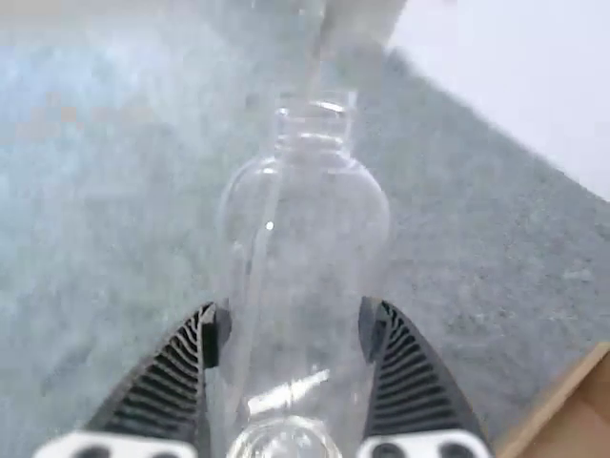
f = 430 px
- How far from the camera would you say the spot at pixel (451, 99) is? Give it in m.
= 0.468
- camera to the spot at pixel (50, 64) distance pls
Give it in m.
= 0.403
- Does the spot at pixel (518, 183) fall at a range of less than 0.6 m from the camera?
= yes
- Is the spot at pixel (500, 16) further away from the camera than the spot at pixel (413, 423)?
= yes
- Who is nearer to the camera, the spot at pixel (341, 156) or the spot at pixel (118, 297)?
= spot at pixel (118, 297)
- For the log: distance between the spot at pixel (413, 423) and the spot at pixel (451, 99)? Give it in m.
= 0.444
